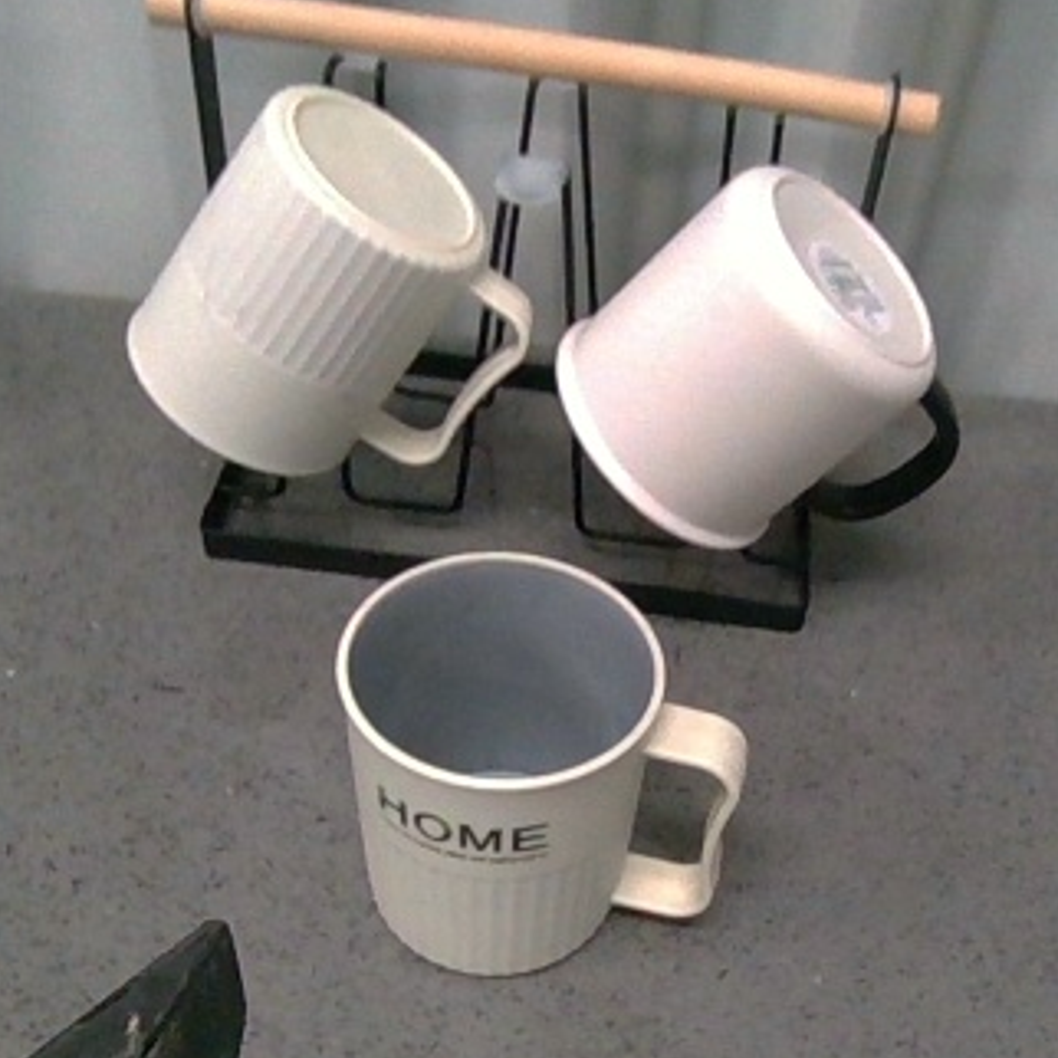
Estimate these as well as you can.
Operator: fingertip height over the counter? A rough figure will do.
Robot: The drop is 25 cm.
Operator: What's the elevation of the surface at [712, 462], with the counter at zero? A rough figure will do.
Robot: Its height is 10 cm.
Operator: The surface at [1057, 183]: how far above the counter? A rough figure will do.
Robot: It's 10 cm up.
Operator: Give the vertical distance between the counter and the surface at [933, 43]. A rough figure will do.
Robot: It's 15 cm up.
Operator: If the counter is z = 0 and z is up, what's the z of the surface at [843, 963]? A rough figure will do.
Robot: Its height is 0 cm.
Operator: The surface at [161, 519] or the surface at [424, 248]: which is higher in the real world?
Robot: It's the surface at [424, 248].
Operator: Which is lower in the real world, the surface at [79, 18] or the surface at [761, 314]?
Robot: It's the surface at [79, 18].
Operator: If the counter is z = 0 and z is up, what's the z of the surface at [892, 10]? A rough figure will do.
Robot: It's 16 cm up.
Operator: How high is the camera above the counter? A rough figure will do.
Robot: It's 34 cm up.
